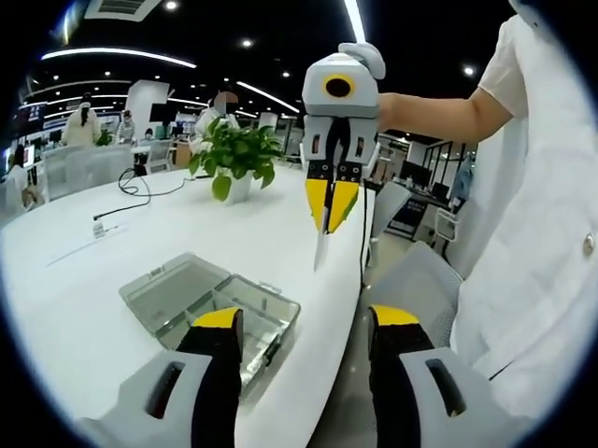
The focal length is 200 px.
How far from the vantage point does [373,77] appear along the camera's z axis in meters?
0.150

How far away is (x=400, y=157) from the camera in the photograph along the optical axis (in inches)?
193.67

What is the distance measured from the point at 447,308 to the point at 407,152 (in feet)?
19.495

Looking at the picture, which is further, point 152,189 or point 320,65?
point 152,189

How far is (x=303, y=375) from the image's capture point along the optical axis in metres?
0.193

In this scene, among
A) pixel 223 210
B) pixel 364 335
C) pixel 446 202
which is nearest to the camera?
pixel 364 335

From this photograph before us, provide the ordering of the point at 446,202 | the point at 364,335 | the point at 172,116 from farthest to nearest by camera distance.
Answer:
the point at 172,116 > the point at 446,202 > the point at 364,335

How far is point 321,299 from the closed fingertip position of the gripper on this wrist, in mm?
239

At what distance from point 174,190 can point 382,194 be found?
132.7 centimetres

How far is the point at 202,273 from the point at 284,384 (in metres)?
0.219

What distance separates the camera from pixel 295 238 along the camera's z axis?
54.6 centimetres

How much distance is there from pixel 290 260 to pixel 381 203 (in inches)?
41.10

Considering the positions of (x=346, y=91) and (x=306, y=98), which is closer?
(x=346, y=91)

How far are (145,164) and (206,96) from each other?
348.8cm

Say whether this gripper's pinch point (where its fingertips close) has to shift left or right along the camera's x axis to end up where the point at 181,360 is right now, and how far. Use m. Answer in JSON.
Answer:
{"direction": "left", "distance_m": 0.049}

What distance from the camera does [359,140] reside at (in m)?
0.183

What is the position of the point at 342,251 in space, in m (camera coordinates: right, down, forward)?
(0.107, 0.076, 0.529)

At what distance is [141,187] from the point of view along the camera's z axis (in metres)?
0.676

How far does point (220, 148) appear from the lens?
0.607m

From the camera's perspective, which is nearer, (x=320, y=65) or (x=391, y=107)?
(x=320, y=65)

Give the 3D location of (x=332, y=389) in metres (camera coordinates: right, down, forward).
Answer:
(0.037, 0.215, 0.186)

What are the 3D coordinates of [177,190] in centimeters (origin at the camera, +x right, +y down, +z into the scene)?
(-54.1, -14.2, 71.9)

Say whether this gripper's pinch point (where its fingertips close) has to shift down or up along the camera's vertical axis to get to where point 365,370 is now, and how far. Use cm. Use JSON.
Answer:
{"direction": "down", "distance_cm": 13.1}

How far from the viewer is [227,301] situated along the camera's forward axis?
237 mm

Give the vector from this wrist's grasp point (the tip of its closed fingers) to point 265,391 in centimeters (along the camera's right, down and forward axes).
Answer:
(-4.7, 13.5, 4.7)

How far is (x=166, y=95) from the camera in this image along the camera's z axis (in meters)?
3.494

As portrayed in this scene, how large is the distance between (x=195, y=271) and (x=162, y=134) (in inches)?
153.03
